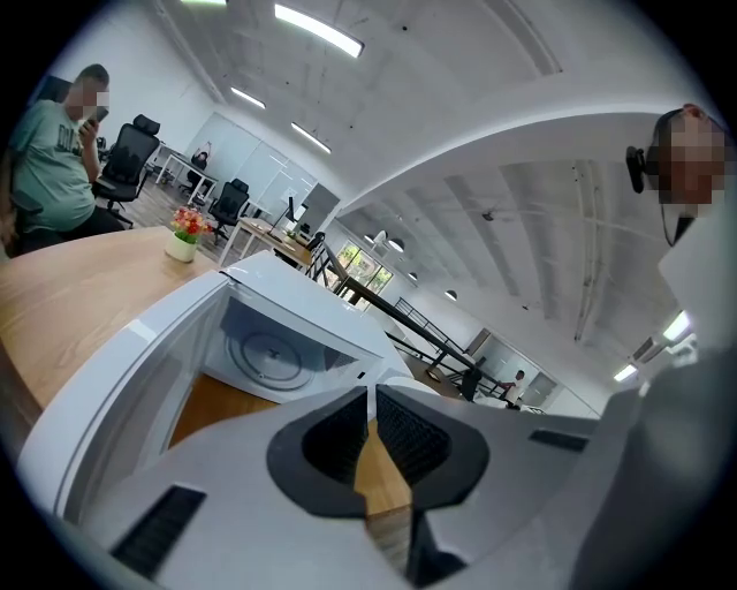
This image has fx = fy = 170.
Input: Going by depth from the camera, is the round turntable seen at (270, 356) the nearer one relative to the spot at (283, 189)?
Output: Yep.
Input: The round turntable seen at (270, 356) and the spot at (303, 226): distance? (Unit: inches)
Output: Approximately 198.1 inches.
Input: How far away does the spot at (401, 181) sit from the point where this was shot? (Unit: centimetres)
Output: Approximately 171.6 centimetres.
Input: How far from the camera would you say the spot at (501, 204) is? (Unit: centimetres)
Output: Approximately 231.3 centimetres.
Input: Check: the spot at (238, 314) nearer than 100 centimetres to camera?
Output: Yep.
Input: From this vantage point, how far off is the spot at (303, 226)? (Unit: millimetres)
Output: Approximately 4625 millimetres.
